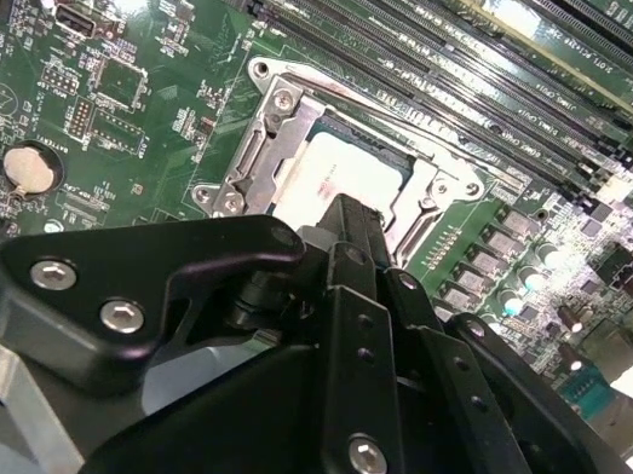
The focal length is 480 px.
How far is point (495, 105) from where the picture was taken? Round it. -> 18cm
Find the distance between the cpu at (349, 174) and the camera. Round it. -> 19cm
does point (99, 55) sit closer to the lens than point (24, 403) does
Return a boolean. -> false
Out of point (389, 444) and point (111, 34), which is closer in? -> point (389, 444)
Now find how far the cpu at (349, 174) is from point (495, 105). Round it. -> 6cm
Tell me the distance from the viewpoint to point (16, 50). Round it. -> 18cm
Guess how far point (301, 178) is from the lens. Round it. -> 19cm
